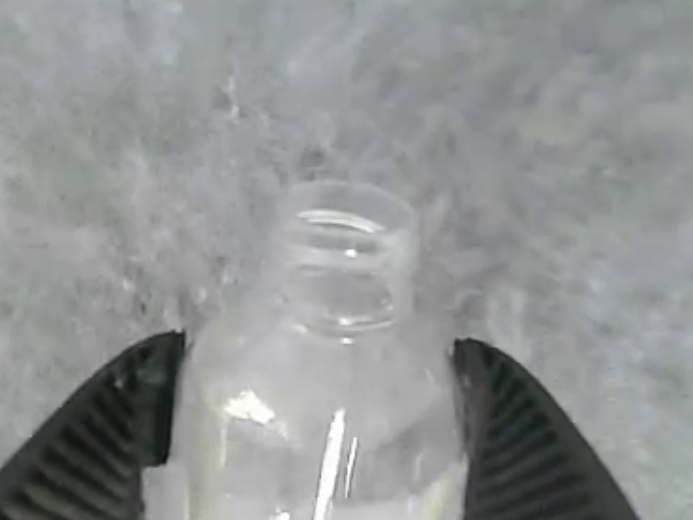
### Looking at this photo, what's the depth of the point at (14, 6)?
Roughly 0.194 m

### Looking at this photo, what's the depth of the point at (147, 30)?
Roughly 0.199 m

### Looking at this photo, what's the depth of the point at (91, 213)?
Roughly 0.211 m

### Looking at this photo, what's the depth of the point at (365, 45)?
Roughly 0.207 m

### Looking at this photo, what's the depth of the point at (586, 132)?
Roughly 0.221 m

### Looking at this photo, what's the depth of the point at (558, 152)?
Roughly 0.221 m

